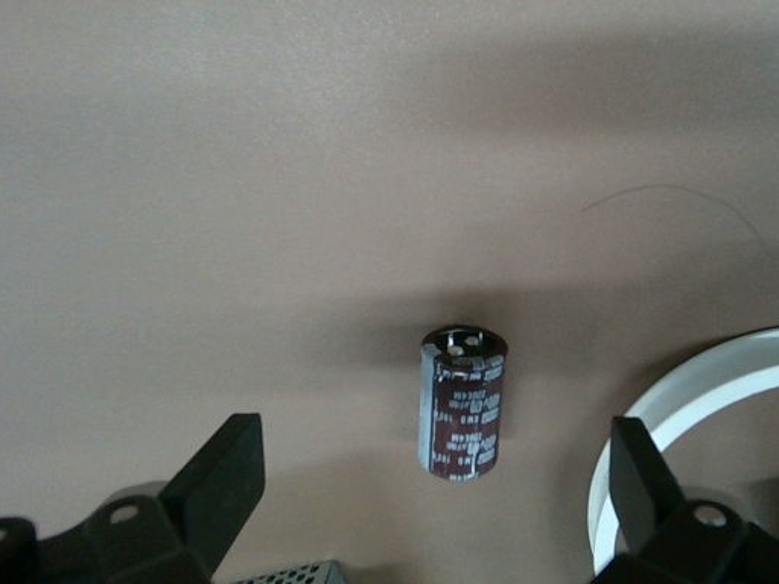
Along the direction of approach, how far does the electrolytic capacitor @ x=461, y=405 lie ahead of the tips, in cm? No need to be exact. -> Along the gripper's pointing direction, the electrolytic capacitor @ x=461, y=405 lies ahead of the fingertips by 3 cm.
